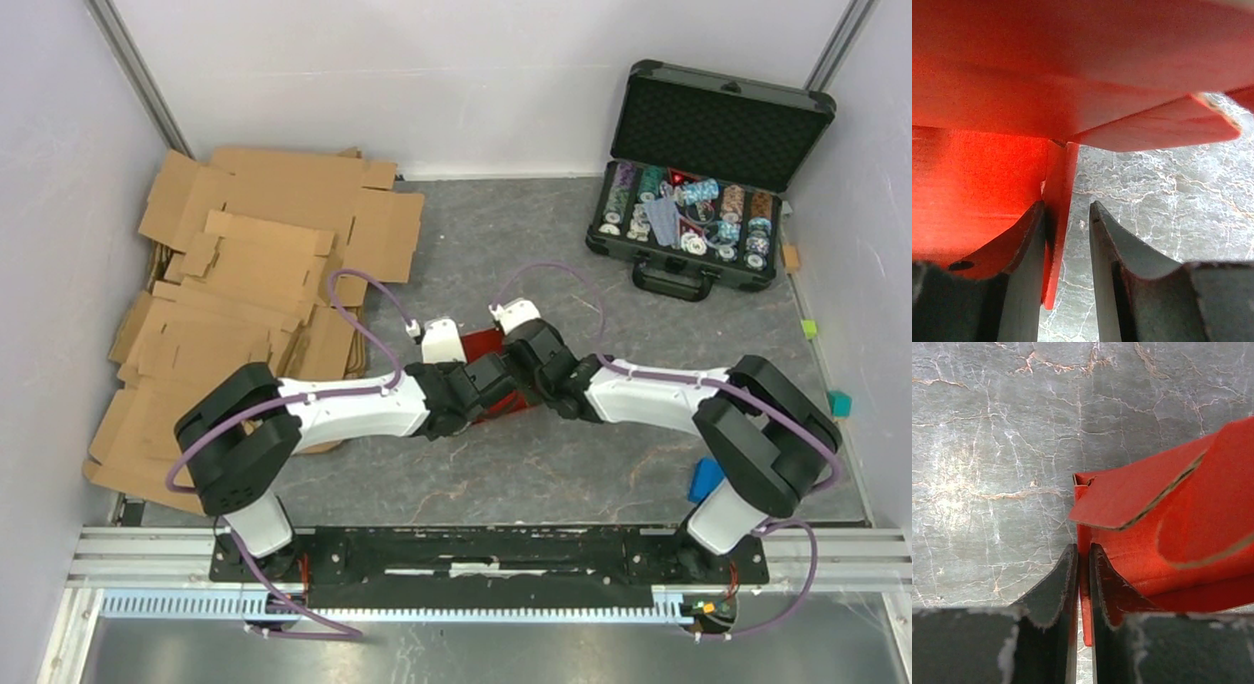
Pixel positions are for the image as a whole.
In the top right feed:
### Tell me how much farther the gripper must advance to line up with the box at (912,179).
0.8 cm

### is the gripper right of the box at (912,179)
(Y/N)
Y

